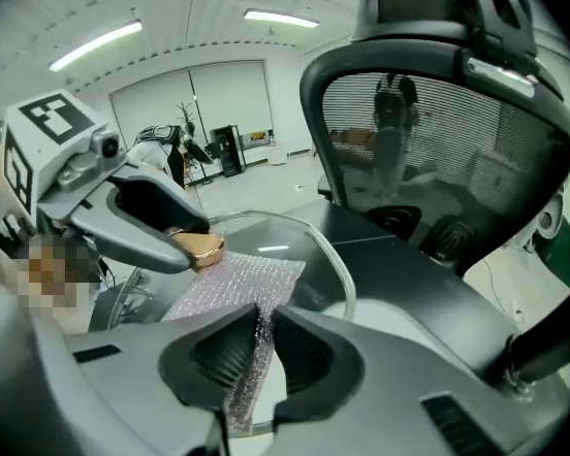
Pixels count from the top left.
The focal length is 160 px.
what depth is the surface at (228,120) at
I need it in centimeters. Roughly is fine. Write numbers in words.
three hundred two centimetres
What distance is there between the surface at (287,310) and the surface at (228,120)? I need it in centimeters. Roughly is fine. Write numbers in words.
four hundred eight centimetres
From the camera's point of view, is the surface at (239,292) or the surface at (305,236) farther away?
the surface at (305,236)
Now determine: the surface at (409,292) or the surface at (287,310), which is farther from the camera?
the surface at (409,292)
How far does the camera sit from the surface at (222,92)? I need it in centimeters. Roughly is fine. Write numbers in words.
two hundred sixty-two centimetres
Tell me the distance from the viewpoint to the surface at (383,233). I need it in centimeters. Roughly is fine. Write numbers in words.
twenty-two centimetres
